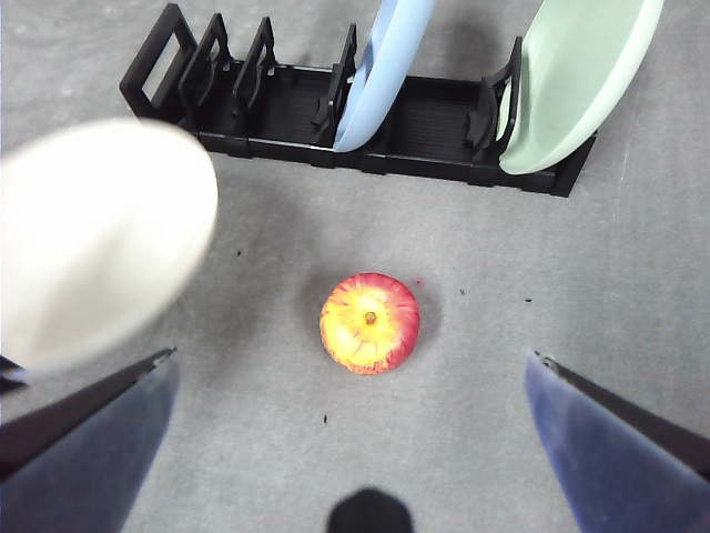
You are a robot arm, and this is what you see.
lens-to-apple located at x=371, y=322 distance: 13.4 inches
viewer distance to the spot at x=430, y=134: 19.3 inches
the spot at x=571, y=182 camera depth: 17.1 inches
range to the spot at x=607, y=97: 12.6 inches
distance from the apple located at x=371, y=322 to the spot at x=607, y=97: 8.3 inches
